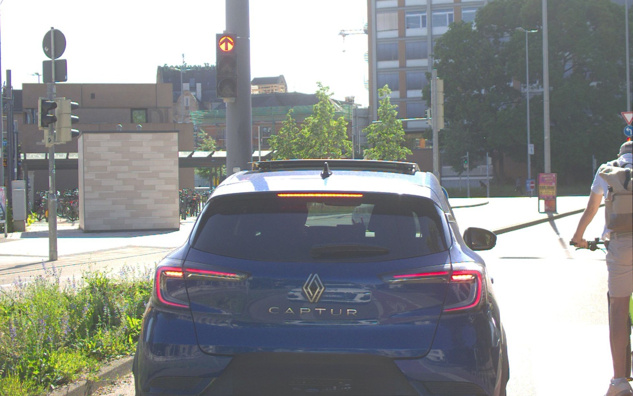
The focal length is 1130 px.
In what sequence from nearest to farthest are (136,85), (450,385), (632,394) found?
(450,385)
(632,394)
(136,85)

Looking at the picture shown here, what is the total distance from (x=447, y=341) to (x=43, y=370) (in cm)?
355

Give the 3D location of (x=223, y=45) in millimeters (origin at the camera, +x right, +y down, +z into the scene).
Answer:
(-1146, -1852, 14189)

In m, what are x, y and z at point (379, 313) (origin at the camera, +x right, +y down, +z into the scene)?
(0.28, 0.52, 4.96)

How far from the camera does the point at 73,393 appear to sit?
7309 millimetres

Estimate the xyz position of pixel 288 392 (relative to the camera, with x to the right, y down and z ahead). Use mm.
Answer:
(-113, 867, 4972)

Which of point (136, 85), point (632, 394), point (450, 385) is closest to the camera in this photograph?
point (450, 385)

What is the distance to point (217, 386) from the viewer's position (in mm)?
4977

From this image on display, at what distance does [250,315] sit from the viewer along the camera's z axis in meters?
4.96

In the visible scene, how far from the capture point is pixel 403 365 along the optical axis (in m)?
4.88

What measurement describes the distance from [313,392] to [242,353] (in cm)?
36

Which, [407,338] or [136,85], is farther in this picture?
[136,85]

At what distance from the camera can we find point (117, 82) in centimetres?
6944

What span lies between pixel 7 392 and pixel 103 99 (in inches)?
2509

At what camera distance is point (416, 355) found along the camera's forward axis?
4.92 metres

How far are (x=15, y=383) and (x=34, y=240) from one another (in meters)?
20.0

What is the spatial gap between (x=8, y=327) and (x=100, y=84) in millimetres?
61408

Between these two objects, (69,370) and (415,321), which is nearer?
(415,321)

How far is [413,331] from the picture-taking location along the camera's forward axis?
4.94m

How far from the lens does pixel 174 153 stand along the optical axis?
107 ft

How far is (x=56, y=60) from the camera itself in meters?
22.6

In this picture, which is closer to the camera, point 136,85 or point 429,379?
point 429,379

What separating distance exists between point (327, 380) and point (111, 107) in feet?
217
